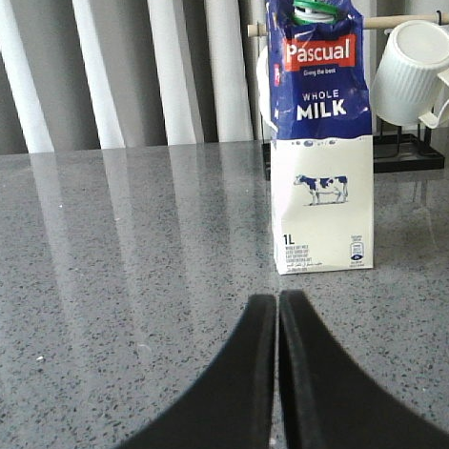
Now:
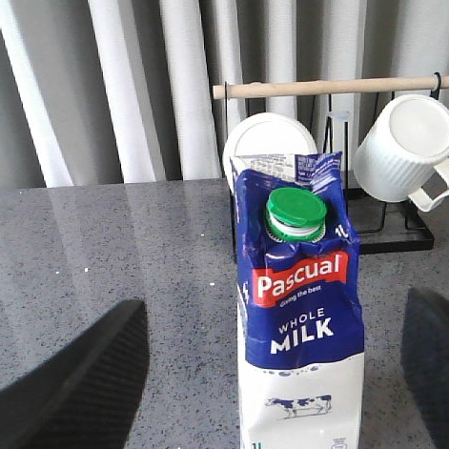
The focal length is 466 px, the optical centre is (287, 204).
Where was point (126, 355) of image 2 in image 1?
on the gripper
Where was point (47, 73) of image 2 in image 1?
[108, 43]
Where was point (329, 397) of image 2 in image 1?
[345, 180]
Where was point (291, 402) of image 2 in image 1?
[314, 181]
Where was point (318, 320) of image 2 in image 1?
[334, 100]
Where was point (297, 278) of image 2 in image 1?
[316, 56]
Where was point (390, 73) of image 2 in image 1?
hidden
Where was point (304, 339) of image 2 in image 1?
[323, 115]
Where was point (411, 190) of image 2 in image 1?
[420, 109]
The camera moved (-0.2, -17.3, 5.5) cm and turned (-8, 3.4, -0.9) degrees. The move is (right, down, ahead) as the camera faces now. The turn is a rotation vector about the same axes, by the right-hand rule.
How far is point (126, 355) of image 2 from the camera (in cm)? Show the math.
Match in image 1: it moves with the camera, so can't triangulate
Depth ~ 9.3 cm
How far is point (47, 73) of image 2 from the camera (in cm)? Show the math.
Match in image 1: (108, 43)
Lens distortion: small
Corrected for the turn = (108, 43) rotated by (8, -3.4, 0.9) degrees = (66, -43)
Parallax in y = -43 - 73 = -116 px
Pixels from centre = -43 - 204 = -247 px
Depth = (focal length * move down - pixels from centre * move ahead) / parallax = (466 * (-17.3) - (-247) * 5.5) / (-116) = (-8061.8 - (-1358.5)) / (-116) = -6703.3 / (-116) = 57.8 cm
